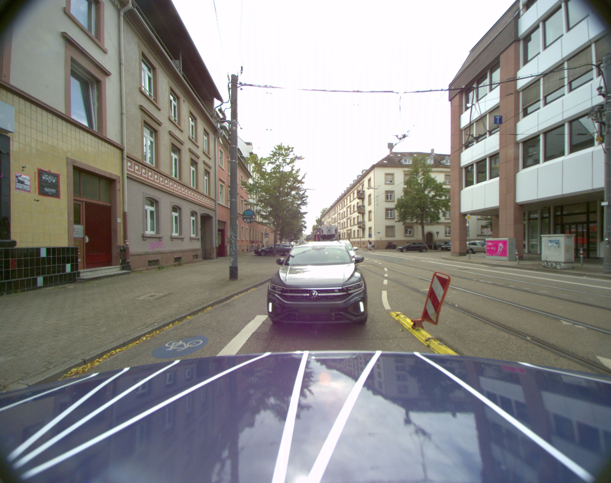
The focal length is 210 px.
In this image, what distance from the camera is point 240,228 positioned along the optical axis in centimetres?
2631

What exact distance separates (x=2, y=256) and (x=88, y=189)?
4.28 m

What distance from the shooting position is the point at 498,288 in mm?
7196

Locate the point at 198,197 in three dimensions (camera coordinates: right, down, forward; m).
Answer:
(-7.74, -3.34, 15.35)

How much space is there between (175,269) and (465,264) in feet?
61.5

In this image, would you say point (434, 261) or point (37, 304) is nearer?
point (37, 304)

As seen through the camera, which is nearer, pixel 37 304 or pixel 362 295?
pixel 362 295

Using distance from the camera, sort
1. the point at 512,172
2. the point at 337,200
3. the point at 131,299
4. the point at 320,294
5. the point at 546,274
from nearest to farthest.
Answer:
the point at 320,294, the point at 131,299, the point at 546,274, the point at 512,172, the point at 337,200

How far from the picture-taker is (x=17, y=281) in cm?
533

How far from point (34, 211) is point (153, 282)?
3615 mm

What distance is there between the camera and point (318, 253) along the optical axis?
4.99 metres

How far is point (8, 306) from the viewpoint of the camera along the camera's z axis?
15.9ft

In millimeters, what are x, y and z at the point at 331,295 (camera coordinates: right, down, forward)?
(373, 790, 3299)

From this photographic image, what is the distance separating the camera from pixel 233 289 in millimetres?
7477

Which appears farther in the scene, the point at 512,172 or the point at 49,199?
the point at 512,172

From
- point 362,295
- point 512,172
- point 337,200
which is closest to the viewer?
point 362,295

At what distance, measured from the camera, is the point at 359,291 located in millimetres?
3536

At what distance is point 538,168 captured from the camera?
13021mm

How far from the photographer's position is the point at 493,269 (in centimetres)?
1209

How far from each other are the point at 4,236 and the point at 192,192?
9.84 meters

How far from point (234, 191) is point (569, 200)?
18.7 metres

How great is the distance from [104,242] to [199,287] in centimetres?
418

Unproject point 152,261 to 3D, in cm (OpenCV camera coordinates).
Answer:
(-749, 85, 1041)
